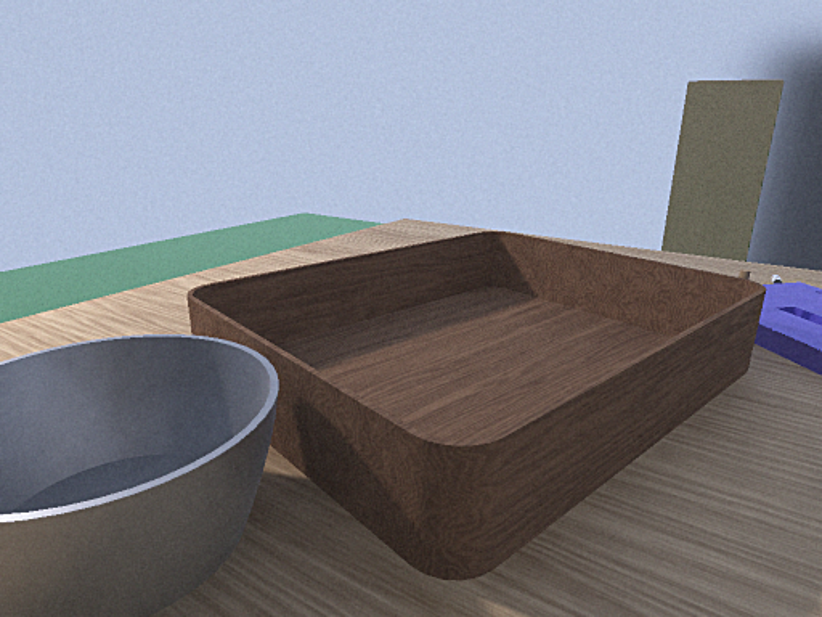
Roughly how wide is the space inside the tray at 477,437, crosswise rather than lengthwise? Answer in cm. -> Approximately 31 centimetres
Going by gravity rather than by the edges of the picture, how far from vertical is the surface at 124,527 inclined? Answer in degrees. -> Approximately 12°
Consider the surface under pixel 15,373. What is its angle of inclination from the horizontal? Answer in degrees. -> Approximately 81°
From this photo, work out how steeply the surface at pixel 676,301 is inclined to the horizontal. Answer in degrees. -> Approximately 90°
